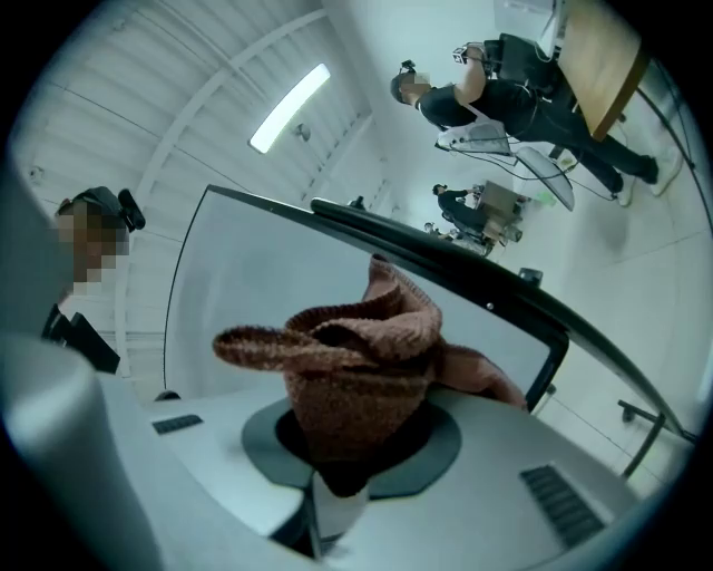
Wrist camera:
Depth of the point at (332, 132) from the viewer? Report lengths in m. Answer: Somewhere near 1.84 m.
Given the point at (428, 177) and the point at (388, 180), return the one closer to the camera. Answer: It's the point at (428, 177).
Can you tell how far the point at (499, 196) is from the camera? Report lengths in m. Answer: About 2.02 m from the camera.
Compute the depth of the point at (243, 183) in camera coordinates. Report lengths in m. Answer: The depth is 1.39 m.
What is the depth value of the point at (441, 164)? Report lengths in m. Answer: I'd say 2.37 m.
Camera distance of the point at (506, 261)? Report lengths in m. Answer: Its depth is about 2.09 m.
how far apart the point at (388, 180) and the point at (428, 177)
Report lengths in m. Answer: That's roughly 1.08 m.
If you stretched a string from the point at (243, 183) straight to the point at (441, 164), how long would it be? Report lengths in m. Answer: approx 3.01 m
